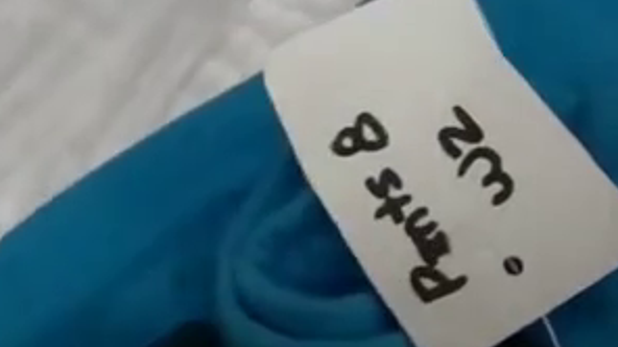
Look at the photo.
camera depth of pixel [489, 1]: 13 centimetres
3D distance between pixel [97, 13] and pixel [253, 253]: 6 centimetres
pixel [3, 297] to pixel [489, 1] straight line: 10 centimetres
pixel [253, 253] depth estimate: 10 centimetres
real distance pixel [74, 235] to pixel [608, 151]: 9 centimetres
